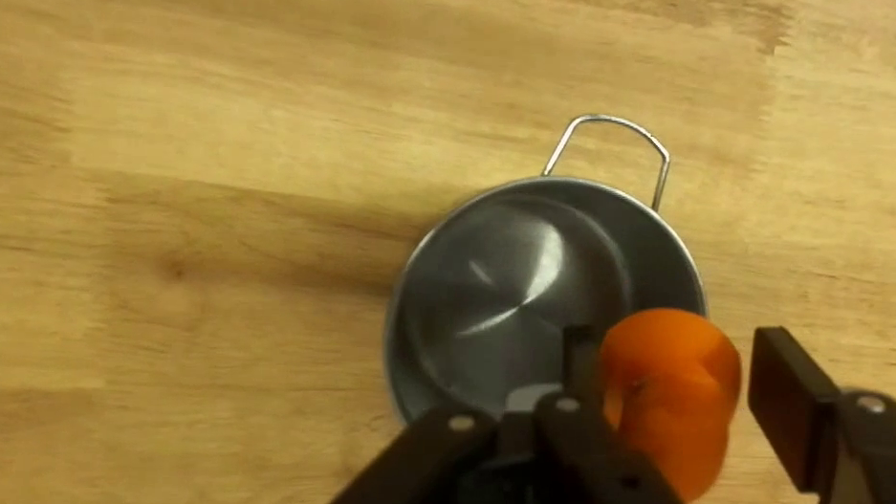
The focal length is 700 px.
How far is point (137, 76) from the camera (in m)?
0.233
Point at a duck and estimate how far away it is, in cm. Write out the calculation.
Position in the image: (674, 404)
Edges: (613, 326), (727, 441)
Size in pixels = √((727 − 613)² + (441 − 326)²) = 162 px
True size ≈ 3.7 cm
Depth = focal length × true size ÷ size in pixels = 700 × 3.7 ÷ 162 = 16.0 cm
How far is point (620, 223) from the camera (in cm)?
22.7
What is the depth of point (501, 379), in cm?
26.1
